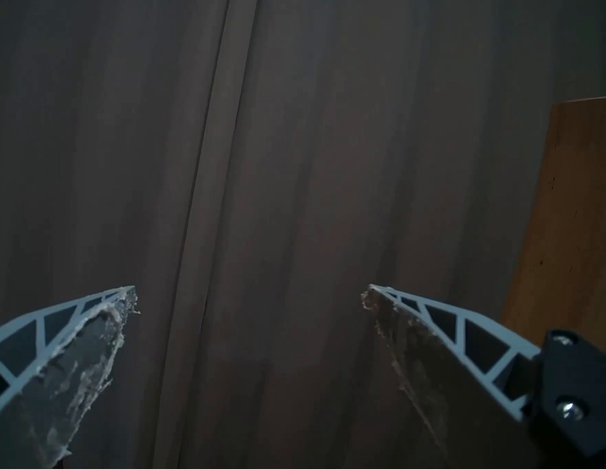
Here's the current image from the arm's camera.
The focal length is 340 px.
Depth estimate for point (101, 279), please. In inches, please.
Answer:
28.8 in
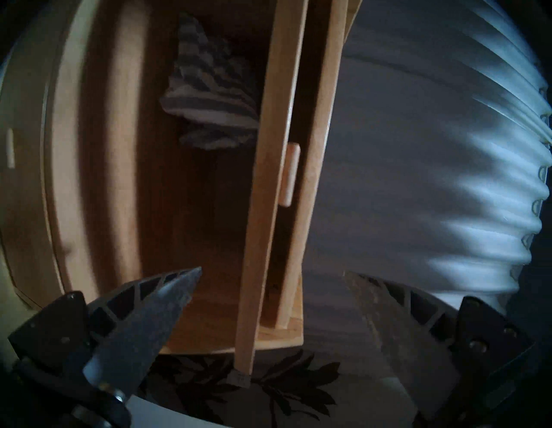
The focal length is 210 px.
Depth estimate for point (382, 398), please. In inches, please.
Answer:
46.3 in
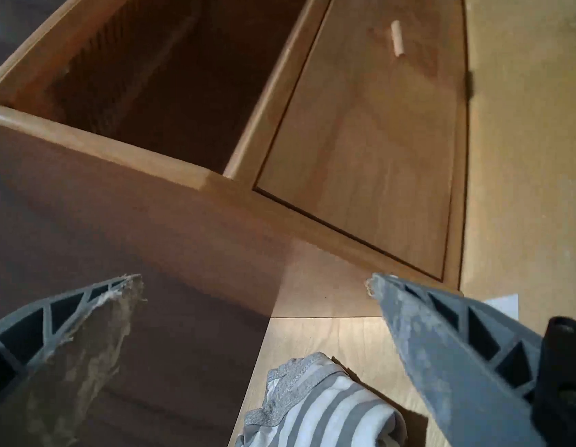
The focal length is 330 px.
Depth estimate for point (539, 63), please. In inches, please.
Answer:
8.7 in
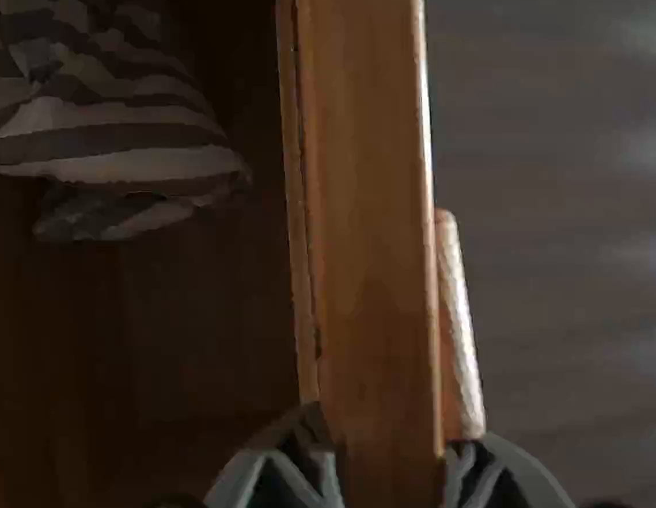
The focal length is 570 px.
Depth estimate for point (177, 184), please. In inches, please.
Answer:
11.2 in
